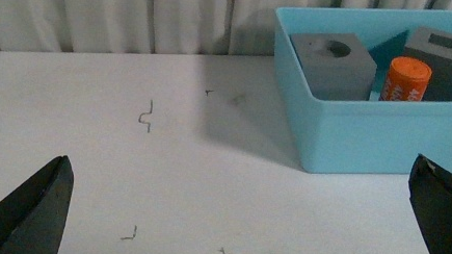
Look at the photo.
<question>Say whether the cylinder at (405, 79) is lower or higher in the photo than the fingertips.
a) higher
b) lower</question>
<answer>a</answer>
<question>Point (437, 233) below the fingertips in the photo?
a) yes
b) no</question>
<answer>a</answer>
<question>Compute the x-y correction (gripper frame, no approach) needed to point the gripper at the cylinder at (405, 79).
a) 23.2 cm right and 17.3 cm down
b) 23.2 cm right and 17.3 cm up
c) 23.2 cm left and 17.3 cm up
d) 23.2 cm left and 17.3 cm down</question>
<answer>a</answer>
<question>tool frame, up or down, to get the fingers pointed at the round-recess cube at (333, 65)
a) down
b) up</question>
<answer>a</answer>
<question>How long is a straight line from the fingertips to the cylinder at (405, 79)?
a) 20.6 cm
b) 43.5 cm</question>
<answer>b</answer>
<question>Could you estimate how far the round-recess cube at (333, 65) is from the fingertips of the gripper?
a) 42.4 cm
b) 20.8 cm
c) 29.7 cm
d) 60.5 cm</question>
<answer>a</answer>
